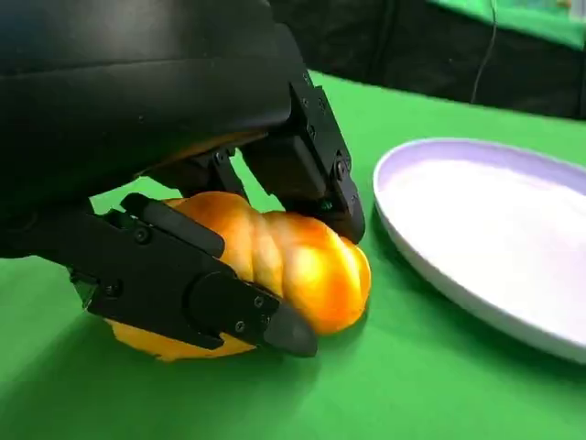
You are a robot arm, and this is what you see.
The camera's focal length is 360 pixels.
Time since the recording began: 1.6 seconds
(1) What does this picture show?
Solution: A black robotic hand is gripping a golden-brown, bread-like item on a green surface, next to a pale plate.
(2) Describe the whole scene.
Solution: Black mechanical fingers reach in from the left and close around a golden, bread-like item on a bright green surface. A pale plate with nothing visible on it sits to the right. The background is dark, with a thin wire or cord hanging near the top.
(3) Which is the closer of the two, the spot at pixel <323, 326> or the plate at <494, 238>?
Solution: The spot at pixel <323, 326>.
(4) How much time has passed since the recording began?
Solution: 1.6 seconds have passed since the recording began.
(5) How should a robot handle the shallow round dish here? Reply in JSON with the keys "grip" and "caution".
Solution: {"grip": "hold it by the rim", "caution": "keep it level and avoid knocking it"}
